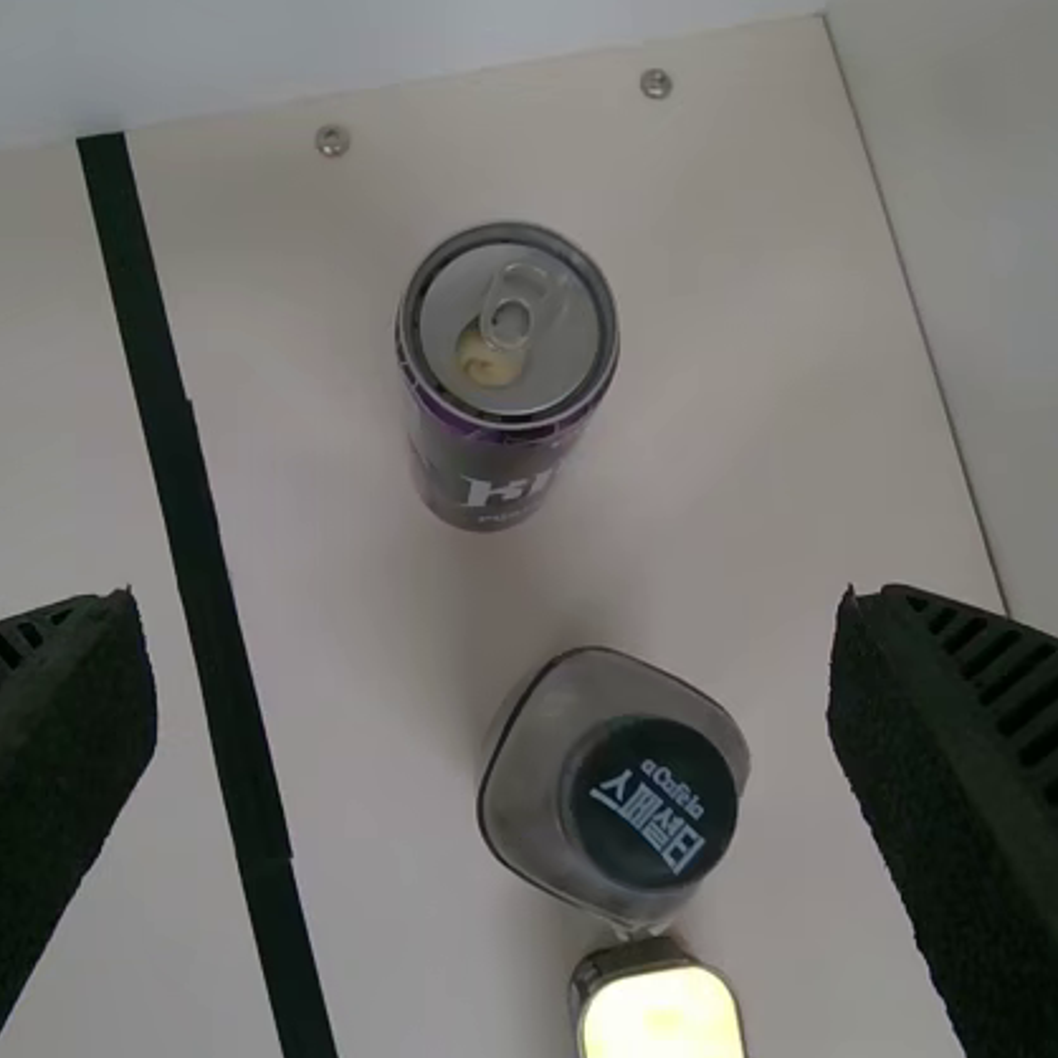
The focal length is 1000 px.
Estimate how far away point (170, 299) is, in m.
0.388
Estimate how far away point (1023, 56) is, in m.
0.332
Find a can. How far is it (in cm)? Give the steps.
Position in the image: (507, 315)
Edges: (403, 377), (611, 377)
Size in pixels = 611 − 403 = 208 px
Physical size ≈ 5.1 cm
Distance = focal length × physical size / size in pixels = 1000 × 5.1 / 208 = 24.5 cm
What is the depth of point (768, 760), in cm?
39.2
